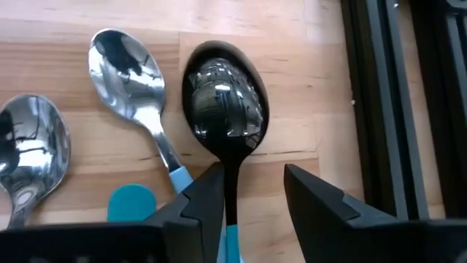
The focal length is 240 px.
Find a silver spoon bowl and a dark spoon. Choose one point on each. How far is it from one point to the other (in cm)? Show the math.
Silver spoon bowl: at (34, 137), depth ≈ 9.5 cm
Dark spoon: at (226, 107), depth ≈ 10.0 cm
Offset across the image ≈ 7.9 cm
Depth offset = 10.0 - 9.5 = 0.5 cm
Straight-line distance = sqrt(offset across the image^2 + depth offset^2) = sqrt(7.9^2 + 0.5^2) = 7.9 cm
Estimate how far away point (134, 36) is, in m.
0.12
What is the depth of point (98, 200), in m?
0.10
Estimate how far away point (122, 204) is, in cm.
10.3
